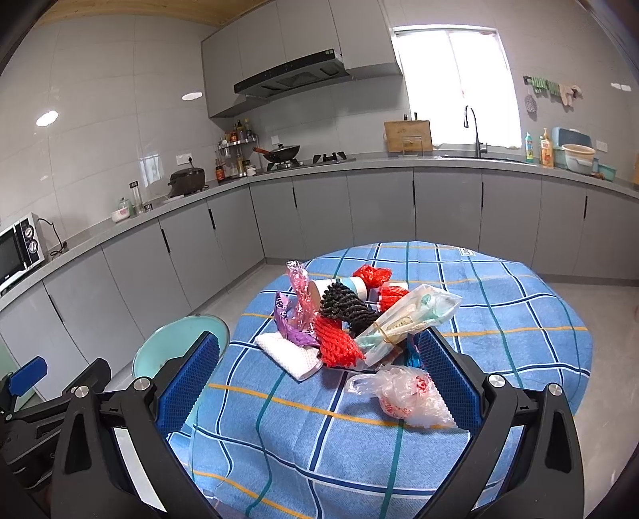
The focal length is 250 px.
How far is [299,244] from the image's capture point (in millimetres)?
1915

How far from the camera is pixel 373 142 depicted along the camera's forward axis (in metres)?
1.824

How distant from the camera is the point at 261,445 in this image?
229 mm

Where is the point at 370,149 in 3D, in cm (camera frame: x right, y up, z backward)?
(44.4, 93.8, -186.7)

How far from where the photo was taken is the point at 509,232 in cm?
117.3

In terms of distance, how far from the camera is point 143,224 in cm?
110.1

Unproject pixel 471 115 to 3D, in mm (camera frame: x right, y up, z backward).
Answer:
(1134, 1075, -1295)

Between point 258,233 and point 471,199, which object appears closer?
point 471,199

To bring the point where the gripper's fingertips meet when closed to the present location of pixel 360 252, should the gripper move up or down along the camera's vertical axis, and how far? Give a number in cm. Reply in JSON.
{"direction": "up", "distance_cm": 6.4}

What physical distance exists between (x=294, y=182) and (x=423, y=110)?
1.201 m

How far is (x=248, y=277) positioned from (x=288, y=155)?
3.454ft

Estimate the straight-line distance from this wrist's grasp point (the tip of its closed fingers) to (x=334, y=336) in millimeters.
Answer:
161

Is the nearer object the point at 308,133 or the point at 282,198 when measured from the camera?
the point at 282,198

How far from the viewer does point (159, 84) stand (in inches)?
54.17

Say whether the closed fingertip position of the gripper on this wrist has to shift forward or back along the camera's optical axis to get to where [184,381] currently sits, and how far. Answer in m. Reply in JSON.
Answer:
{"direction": "back", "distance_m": 0.055}

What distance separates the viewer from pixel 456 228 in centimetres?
133.3

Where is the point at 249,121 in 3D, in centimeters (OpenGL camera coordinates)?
(-68.6, 143.8, -214.5)

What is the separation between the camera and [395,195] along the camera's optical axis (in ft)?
4.671

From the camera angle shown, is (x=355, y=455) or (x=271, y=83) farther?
(x=271, y=83)

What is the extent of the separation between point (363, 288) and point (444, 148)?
5.831 ft

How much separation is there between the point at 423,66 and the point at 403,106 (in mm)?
436

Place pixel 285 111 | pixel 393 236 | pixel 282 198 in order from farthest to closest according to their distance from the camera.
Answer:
pixel 285 111 → pixel 282 198 → pixel 393 236

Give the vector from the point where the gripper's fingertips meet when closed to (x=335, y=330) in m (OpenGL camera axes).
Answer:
(0.022, -0.047, -0.164)

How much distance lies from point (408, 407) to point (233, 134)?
8.295 ft

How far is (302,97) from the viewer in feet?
6.159

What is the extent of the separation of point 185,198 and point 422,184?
4.718ft

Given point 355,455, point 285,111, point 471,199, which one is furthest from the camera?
point 285,111
